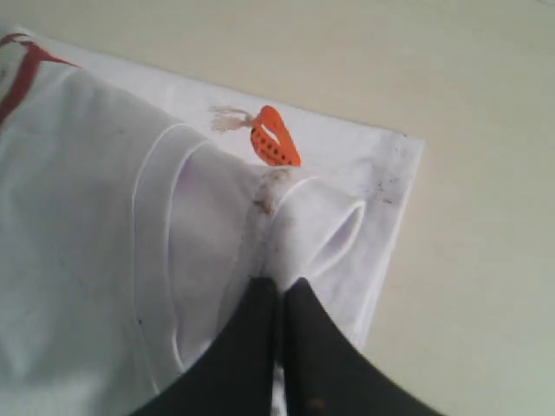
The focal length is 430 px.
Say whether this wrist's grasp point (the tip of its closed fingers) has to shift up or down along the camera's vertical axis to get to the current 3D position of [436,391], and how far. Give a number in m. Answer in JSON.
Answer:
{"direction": "down", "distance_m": 0.090}

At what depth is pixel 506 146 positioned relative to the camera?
11.72 inches

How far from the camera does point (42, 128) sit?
0.811ft

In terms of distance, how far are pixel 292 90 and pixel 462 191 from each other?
136 millimetres

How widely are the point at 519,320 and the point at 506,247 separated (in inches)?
1.84

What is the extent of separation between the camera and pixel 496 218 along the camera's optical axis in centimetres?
28.8

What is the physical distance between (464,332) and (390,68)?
0.186m

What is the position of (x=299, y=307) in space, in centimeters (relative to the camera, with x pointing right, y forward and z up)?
(0.5, 9.8, -2.6)

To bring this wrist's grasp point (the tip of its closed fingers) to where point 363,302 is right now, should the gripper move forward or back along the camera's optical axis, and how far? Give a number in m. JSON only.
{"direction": "forward", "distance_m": 0.153}

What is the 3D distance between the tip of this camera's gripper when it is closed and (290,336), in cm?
2.6

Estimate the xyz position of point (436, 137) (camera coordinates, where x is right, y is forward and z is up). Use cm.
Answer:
(11.1, 29.9, 3.9)

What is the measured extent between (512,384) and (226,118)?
253mm

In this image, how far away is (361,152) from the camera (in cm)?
29.6

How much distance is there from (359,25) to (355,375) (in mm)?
291

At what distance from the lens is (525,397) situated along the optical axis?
0.269m

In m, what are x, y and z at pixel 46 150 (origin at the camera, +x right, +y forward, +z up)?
(-0.130, 0.244, 0.024)

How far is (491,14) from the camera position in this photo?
1.037ft

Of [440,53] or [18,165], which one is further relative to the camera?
[440,53]

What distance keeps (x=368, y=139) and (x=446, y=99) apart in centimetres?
6.4

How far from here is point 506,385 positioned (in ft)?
0.887

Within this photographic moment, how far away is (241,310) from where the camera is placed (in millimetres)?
96

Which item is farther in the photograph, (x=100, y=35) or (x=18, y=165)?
(x=100, y=35)

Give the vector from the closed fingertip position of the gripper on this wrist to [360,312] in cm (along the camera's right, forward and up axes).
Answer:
(5.2, 15.2, -4.2)

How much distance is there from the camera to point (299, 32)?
1.028 feet
